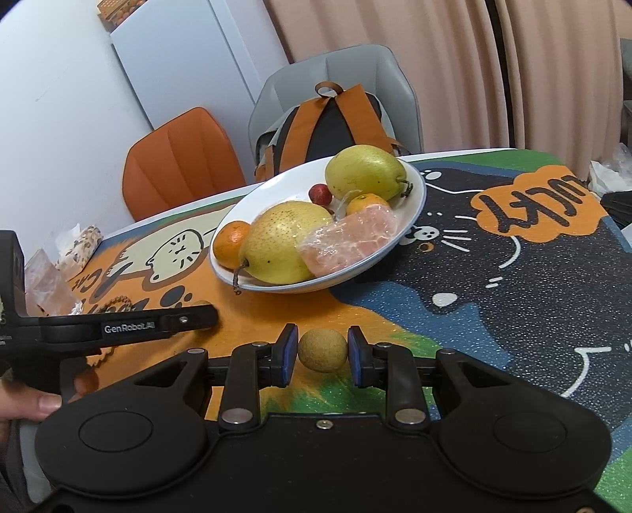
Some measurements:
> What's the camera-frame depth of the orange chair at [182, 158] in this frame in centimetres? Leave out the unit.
95
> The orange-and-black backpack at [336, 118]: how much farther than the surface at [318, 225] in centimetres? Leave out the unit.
40
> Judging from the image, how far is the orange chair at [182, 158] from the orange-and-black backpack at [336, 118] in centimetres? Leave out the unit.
65
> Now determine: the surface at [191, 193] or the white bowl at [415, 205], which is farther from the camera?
surface at [191, 193]
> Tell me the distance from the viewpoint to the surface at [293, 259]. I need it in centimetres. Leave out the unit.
20
